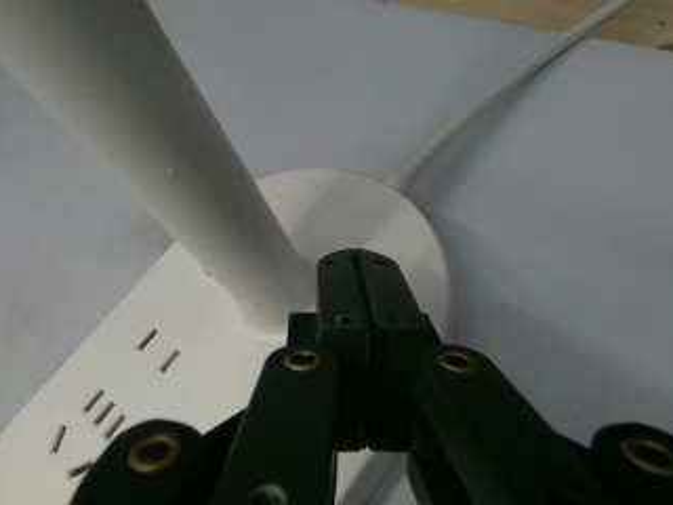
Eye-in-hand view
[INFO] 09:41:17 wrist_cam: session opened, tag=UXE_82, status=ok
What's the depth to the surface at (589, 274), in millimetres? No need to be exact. 152 mm
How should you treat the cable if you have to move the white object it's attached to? Gently, without yanking it
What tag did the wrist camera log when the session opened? The logged tag was UXE_82.
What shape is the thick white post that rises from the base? It is a long, round cylinder.
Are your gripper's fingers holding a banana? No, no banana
